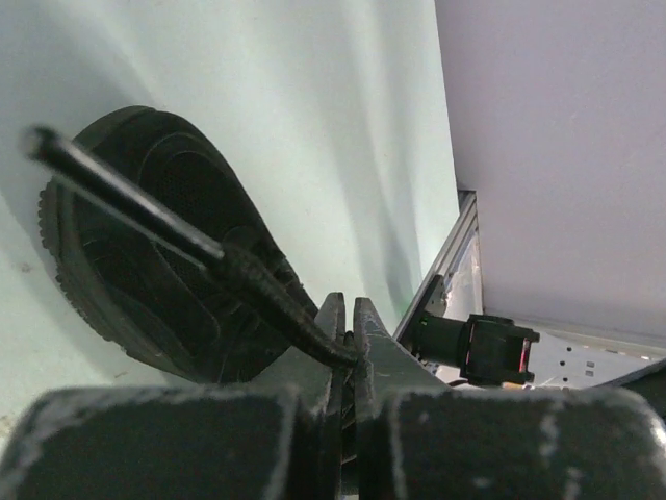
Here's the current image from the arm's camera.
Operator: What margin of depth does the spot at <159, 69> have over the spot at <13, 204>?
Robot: Roughly 5.3 cm.
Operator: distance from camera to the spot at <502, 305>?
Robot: Roughly 92.2 cm.
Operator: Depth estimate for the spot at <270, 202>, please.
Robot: Roughly 34.0 cm.
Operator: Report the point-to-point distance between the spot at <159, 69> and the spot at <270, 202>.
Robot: Roughly 11.9 cm.
